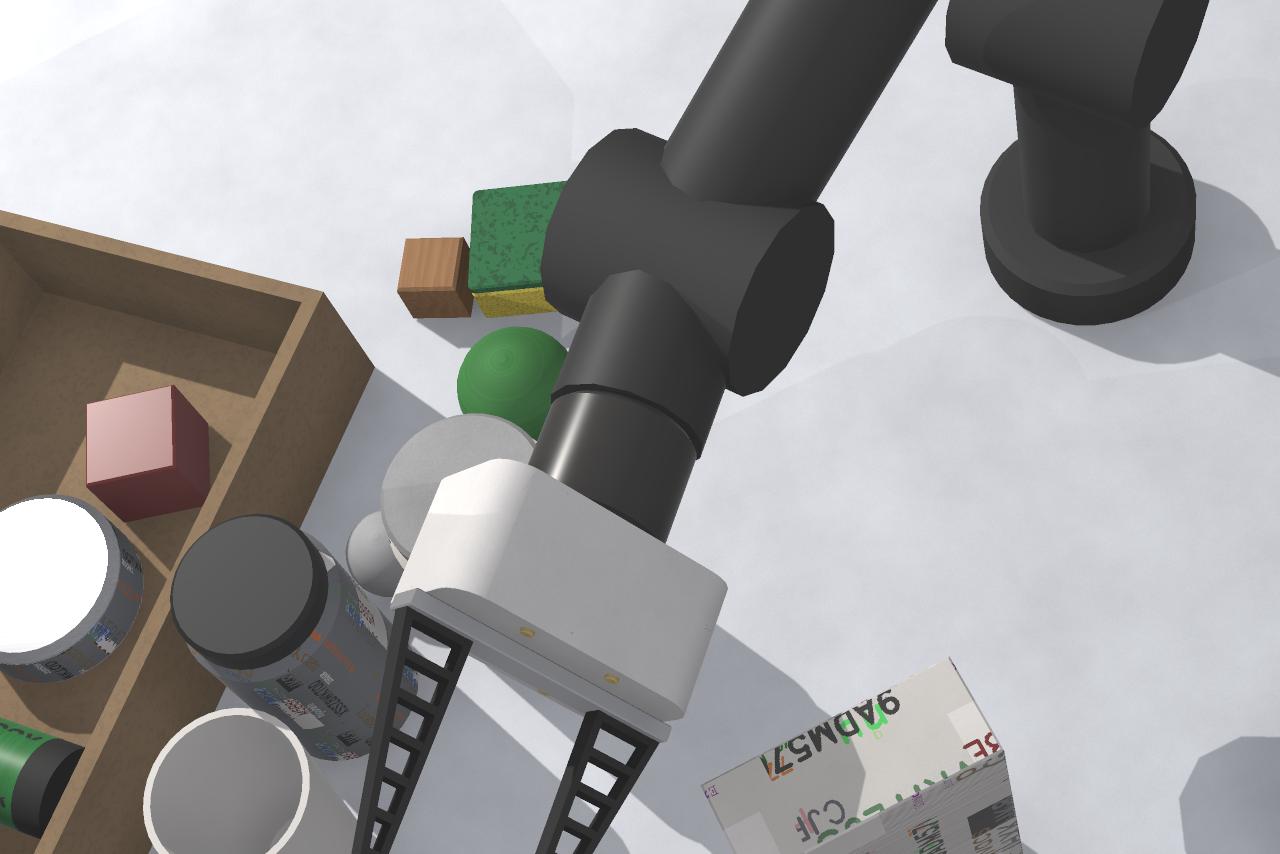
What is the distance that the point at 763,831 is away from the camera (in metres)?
0.691

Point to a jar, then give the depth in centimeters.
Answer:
[287, 631], 83.1 centimeters

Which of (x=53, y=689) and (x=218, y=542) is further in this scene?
(x=53, y=689)

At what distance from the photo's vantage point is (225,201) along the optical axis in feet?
3.604

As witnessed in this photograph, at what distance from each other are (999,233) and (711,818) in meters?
0.292

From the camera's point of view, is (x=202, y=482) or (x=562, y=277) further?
(x=202, y=482)

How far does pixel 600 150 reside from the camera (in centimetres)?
74.7

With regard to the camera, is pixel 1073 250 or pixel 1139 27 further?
pixel 1073 250

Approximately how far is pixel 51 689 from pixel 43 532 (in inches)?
2.90

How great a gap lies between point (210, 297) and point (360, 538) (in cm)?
14.9

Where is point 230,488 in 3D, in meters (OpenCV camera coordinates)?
(-0.181, 0.027, 0.934)

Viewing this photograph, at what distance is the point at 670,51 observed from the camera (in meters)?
1.081

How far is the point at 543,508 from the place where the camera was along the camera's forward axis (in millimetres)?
674

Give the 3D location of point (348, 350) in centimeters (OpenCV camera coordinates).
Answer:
(-13.9, -3.6, 100.5)

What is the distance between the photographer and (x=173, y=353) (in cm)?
105.9

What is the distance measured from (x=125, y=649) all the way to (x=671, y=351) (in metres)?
0.395

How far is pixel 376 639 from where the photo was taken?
0.896 m

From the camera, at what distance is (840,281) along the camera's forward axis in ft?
3.284
